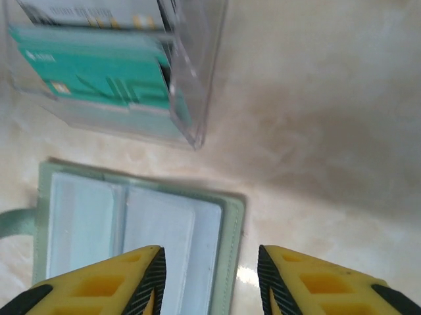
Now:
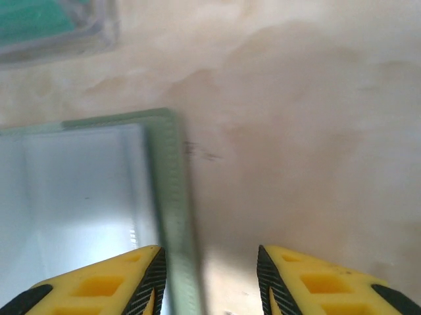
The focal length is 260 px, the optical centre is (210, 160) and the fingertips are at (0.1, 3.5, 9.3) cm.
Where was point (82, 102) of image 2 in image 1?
[164, 174]
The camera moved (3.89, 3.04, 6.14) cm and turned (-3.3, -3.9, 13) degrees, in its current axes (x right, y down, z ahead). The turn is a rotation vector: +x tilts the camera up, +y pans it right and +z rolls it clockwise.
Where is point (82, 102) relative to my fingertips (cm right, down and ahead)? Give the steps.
Match in image 1: (164, 174)
Lens distortion: small
With the camera's turn undone = (164, 174) rotated by (3.3, 3.9, -13) degrees = (185, 167)
Disparity in x = 185 - 82 = 103 px
Pixels from centre = 185 - 210 = -25 px
Depth = (focal length * move right - pixels from centre * move ahead) / disparity = (260 * 3.89 - (-25) * 6.14) / 103 = (1011.4 - (-153.5)) / 103 = 1164.9 / 103 = 11.3 cm
Right of the camera = (x - centre x) * depth / focal length = (82 - 210) * 11.3 / 260 = -5.6 cm
Down from the camera = (y - centre y) * depth / focal length = (102 - 160) * 11.3 / 260 = -2.5 cm
Offset = (right, down, depth) - fingertips = (-5.6, -2.5, 11.3) - (0.1, 3.5, 9.3) = (-5.7, -6.0, 2.0) cm
Would closing now pinch that exact spot? no
